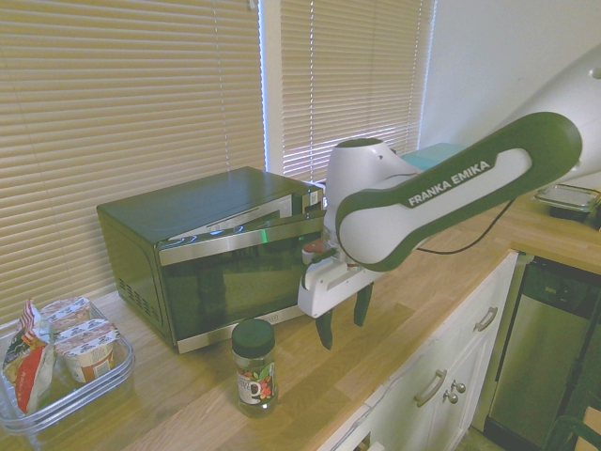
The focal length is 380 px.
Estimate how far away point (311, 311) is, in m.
0.559
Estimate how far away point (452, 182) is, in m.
0.364
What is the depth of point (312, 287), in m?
0.548
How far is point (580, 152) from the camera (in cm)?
32.0
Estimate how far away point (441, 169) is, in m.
0.369
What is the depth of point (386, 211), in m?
0.405
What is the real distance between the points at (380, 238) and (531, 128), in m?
0.171
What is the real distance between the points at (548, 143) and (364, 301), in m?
0.419
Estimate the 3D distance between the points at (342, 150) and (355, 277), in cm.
21.2
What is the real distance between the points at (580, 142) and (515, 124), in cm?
5.2
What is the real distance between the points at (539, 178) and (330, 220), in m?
0.287
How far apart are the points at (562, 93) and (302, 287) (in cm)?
38.5
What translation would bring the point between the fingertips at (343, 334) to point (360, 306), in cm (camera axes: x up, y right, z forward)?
5.0, 3.1, 0.5
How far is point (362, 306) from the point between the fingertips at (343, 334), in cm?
6.2
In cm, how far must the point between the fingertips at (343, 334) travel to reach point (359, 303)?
6.2
